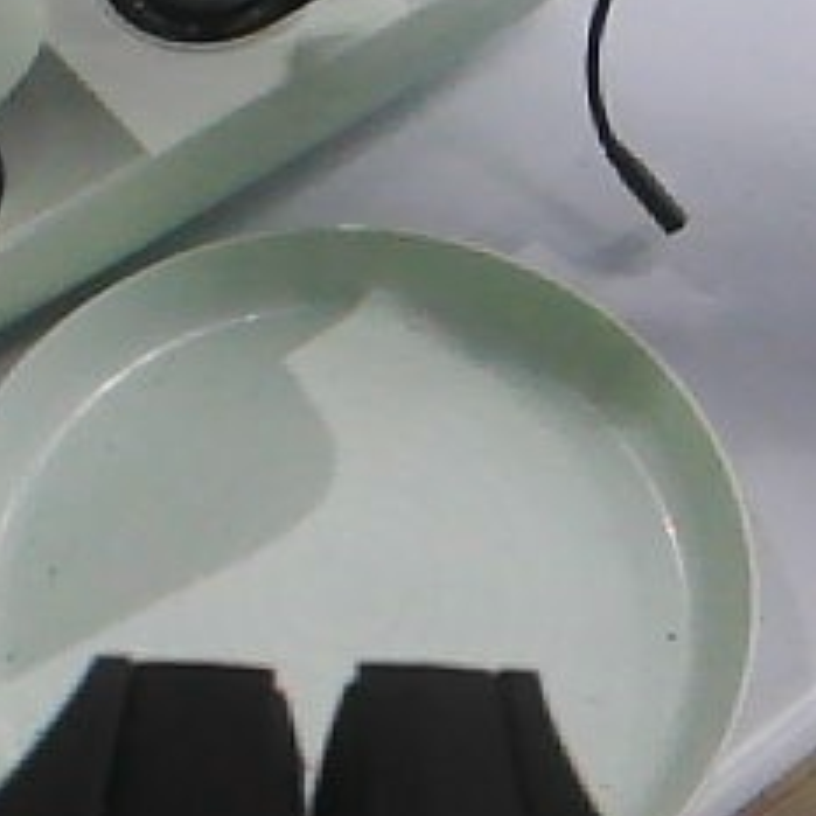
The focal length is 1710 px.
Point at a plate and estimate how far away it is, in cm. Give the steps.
Pixel: (302, 457)
Endpoints: (324, 738), (377, 233)
Span in the image = √((377 - 324)² + (738 - 233)²) = 508 px
Physical span ≈ 12.6 cm
Depth = focal length · physical span / span in the image = 1710 · 12.6 / 508 = 42.4 cm
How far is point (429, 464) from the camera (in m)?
0.411
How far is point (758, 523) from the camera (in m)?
0.408
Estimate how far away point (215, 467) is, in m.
0.410
